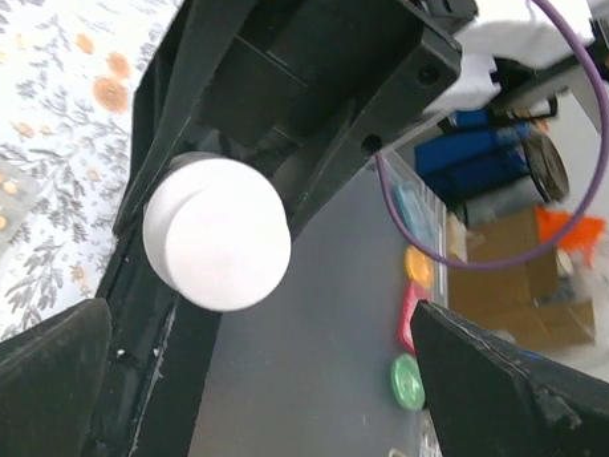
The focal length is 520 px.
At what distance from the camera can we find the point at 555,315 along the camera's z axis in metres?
2.005

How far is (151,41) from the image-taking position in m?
0.580

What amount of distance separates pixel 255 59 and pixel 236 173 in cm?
6.5

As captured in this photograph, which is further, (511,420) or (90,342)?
(90,342)

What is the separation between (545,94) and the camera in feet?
1.744

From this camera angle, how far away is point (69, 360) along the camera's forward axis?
0.373 feet

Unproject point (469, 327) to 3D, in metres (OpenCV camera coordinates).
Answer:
(0.037, 0.023, 0.120)

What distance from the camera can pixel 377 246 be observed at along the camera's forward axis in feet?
2.660

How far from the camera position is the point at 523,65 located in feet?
1.598

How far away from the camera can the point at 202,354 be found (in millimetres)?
489

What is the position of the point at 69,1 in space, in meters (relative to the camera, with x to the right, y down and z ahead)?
(-0.235, -0.226, 0.509)

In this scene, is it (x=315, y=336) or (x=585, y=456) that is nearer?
(x=585, y=456)

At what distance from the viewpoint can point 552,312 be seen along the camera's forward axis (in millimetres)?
2001

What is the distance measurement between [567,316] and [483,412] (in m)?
2.132

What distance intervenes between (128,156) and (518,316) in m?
1.889

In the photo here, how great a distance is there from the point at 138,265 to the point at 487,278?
192.8cm

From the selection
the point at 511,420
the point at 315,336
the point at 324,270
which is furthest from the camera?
the point at 324,270

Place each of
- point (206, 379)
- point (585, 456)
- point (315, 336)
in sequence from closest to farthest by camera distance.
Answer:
point (585, 456) → point (206, 379) → point (315, 336)

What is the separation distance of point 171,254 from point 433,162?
2.660 metres

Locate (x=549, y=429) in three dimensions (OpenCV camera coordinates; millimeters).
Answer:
(37, 31, 80)

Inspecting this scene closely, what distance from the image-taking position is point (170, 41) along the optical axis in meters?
0.210

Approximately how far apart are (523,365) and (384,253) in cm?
72.7
